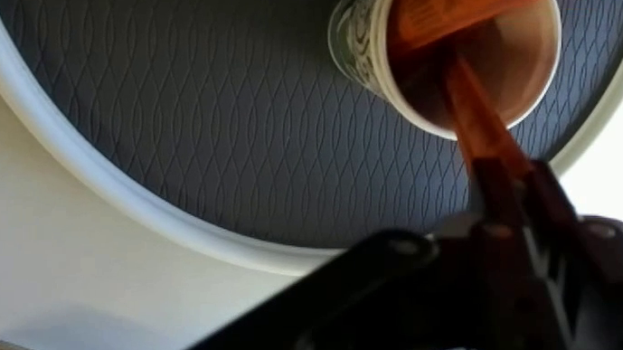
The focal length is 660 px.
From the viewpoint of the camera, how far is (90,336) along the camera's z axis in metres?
0.412

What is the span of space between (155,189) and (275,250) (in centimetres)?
7.6

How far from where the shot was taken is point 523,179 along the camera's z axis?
6.10 inches

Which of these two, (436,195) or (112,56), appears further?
(436,195)

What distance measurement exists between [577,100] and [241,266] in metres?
0.250

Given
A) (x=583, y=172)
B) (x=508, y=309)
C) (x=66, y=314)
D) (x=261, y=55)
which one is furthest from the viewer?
(x=583, y=172)

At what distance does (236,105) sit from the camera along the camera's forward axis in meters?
0.379

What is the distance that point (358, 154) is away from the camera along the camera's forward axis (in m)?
0.406

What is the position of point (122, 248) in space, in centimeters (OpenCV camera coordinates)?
(-10.7, 4.2, 40.2)

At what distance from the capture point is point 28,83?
0.345m

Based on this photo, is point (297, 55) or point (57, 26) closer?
point (57, 26)

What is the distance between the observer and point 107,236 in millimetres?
398

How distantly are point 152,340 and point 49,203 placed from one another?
0.104 meters

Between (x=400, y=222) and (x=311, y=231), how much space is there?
0.059m

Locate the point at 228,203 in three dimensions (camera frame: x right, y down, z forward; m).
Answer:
(-0.047, 0.016, 0.390)

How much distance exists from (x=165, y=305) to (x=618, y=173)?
34.7 cm

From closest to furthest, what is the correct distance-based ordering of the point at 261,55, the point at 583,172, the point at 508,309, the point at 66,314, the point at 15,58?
the point at 508,309, the point at 15,58, the point at 261,55, the point at 66,314, the point at 583,172

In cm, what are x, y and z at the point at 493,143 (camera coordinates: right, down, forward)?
(4.8, -0.8, 17.2)

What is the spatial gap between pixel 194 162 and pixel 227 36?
0.072m

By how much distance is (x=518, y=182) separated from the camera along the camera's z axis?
0.508 feet

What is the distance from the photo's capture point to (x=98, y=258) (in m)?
0.399

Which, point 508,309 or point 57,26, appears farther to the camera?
point 57,26

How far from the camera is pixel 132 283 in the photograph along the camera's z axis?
16.13 inches
